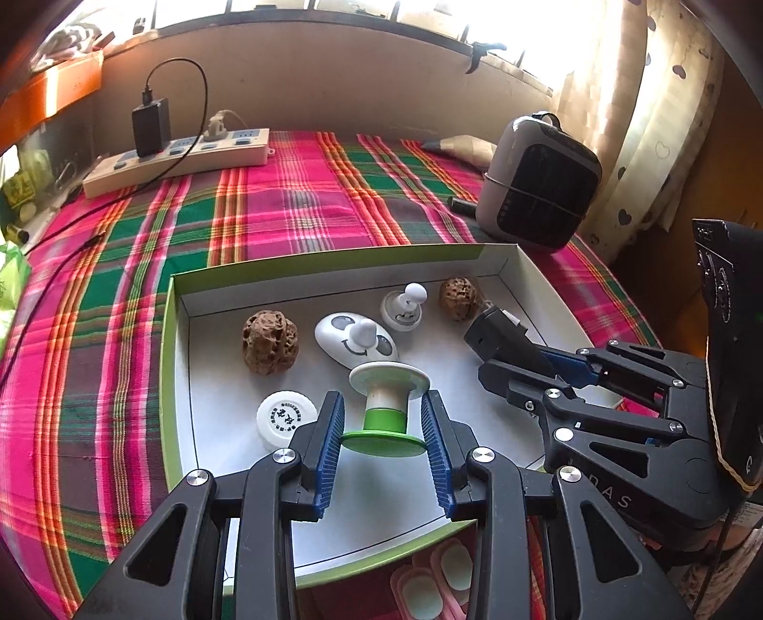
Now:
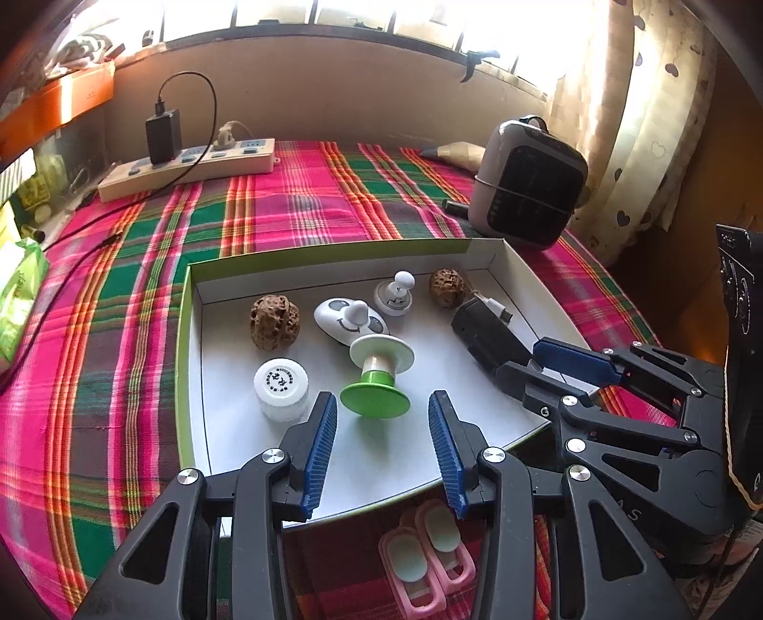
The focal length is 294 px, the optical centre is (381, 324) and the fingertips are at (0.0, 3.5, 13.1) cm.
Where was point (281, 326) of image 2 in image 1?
[278, 349]
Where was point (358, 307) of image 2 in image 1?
[365, 327]
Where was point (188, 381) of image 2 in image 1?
[175, 408]
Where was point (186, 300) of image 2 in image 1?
[170, 313]
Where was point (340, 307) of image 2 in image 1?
[344, 325]
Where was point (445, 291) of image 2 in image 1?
[457, 303]
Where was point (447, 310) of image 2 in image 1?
[459, 323]
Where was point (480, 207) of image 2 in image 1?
[490, 207]
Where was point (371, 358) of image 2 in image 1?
[378, 391]
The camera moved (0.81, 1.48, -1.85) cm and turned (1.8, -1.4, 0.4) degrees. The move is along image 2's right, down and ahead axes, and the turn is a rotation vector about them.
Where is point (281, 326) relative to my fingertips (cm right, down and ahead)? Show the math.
In image 1: (278, 349)
Lens distortion: small
Corrected for the turn = (278, 349) rotated by (-1.8, 1.4, -0.4) degrees = (286, 359)
Shift in y = 359 - 326 = 33 px
Pixels from centre = 359 - 324 = 35 px
Depth = (focal length * move down - pixels from centre * move ahead) / shift = (294 * 1.48 - 35 * (-1.85)) / 33 = (435.12 - (-64.75)) / 33 = 499.87 / 33 = 15.1 cm
Right of the camera ~ -5.4 cm
Down from the camera ~ 0.1 cm
Offset = (right, down, depth) - fingertips = (-5.4, 0.1, 15.1) - (0.0, 3.5, 13.1) = (-5.4, -3.4, 2.0) cm
Between the fingers? no
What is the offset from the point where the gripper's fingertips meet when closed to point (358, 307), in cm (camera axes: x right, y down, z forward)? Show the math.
In image 1: (365, 327)
Lens distortion: small
Corrected for the turn = (365, 327) rotated by (-1.8, 1.4, -0.4) degrees = (372, 336)
Shift in y = 336 - 307 = 29 px
Pixels from centre = 336 - 324 = 12 px
Depth = (focal length * move down - pixels from centre * move ahead) / shift = (294 * 1.48 - 12 * (-1.85)) / 29 = (435.12 - (-22.2)) / 29 = 457.32 / 29 = 15.8 cm
Right of the camera = (x - centre x) * depth / focal length = (358 - 381) * 15.8 / 294 = -1.2 cm
Down from the camera = (y - centre y) * depth / focal length = (307 - 324) * 15.8 / 294 = -0.9 cm
Offset = (right, down, depth) - fingertips = (-1.2, -0.9, 15.8) - (0.0, 3.5, 13.1) = (-1.2, -4.4, 2.7) cm
Between the fingers? no
